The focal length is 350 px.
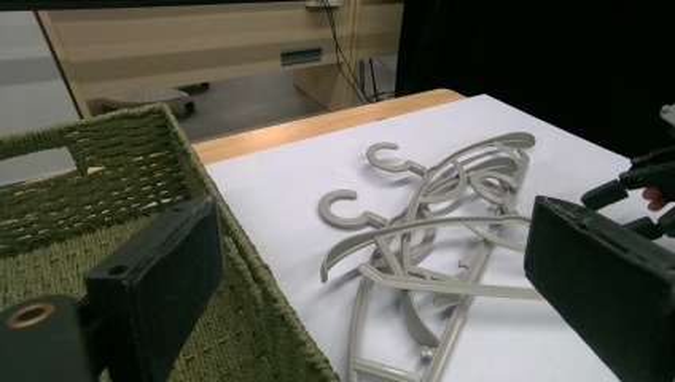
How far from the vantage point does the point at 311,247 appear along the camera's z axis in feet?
1.160

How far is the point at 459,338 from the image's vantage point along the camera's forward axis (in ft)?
0.934

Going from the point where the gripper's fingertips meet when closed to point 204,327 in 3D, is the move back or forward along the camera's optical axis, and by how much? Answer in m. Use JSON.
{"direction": "forward", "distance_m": 0.157}

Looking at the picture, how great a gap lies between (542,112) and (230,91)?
167.1 cm

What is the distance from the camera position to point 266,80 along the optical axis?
2262mm

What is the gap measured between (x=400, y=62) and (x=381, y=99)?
0.434m

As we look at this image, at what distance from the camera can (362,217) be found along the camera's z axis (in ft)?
1.269

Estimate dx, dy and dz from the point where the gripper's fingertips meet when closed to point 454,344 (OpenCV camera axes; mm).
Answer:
(85, 118, 167)

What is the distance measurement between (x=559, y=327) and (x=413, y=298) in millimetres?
127

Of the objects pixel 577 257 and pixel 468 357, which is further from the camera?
pixel 468 357

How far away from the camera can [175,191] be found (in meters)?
0.374

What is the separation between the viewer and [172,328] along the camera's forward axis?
6.9cm

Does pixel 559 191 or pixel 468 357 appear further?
pixel 559 191

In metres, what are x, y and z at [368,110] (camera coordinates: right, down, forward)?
(0.057, -0.152, 0.652)

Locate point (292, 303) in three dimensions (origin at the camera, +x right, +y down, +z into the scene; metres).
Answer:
(-0.040, 0.098, 0.301)

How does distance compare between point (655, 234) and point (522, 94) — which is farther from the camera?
point (522, 94)

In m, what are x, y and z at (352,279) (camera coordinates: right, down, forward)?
(0.014, 0.083, 0.326)

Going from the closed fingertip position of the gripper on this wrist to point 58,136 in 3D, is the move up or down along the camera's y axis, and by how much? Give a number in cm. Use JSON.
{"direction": "up", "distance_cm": 5.4}

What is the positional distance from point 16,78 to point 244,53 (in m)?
0.749

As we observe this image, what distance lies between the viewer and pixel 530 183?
1.554ft

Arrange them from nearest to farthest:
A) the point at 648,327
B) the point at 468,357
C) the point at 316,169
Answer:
the point at 648,327 → the point at 468,357 → the point at 316,169

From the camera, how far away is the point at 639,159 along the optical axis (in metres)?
0.360

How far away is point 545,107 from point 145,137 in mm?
1172

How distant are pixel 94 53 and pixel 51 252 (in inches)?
45.06

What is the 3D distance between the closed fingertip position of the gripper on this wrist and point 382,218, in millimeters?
273

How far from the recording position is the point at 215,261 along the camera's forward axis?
3.57 inches

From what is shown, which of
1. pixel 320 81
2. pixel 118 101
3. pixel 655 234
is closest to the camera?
pixel 655 234
